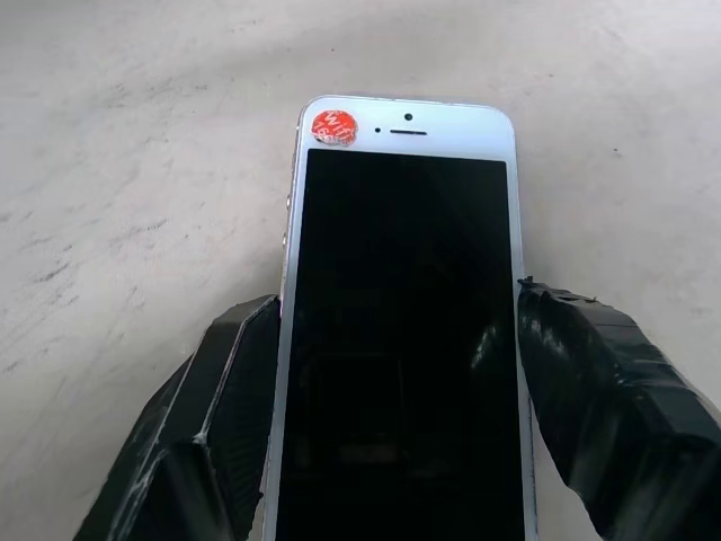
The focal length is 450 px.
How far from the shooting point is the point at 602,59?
5.58 inches

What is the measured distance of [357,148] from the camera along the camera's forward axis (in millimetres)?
111

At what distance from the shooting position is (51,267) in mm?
104

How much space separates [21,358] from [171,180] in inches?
2.08

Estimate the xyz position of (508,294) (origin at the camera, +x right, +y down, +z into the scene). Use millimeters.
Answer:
(36, 6, 102)

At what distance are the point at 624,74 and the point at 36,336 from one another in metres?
0.18

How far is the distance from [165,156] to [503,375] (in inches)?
3.92

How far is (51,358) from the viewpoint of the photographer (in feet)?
0.32

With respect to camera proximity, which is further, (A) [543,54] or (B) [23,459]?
(A) [543,54]

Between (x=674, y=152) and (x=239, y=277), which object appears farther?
(x=674, y=152)

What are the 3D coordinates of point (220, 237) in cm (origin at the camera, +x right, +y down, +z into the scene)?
(-3.3, -0.8, 11.1)

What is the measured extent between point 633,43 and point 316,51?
0.10 m

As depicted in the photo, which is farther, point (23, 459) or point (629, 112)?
point (629, 112)

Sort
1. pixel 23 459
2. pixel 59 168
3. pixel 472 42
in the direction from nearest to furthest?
pixel 23 459
pixel 59 168
pixel 472 42

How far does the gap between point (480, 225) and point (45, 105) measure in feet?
0.39

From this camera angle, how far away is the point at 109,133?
0.12 metres

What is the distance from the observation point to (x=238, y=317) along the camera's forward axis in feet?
0.27

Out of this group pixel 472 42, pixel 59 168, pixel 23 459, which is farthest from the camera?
pixel 472 42

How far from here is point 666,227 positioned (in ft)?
0.41

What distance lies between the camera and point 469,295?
0.10 meters

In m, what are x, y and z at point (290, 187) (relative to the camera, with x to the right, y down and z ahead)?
(-0.017, -0.022, 0.118)

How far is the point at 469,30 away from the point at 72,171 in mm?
122

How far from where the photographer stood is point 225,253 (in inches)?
4.33
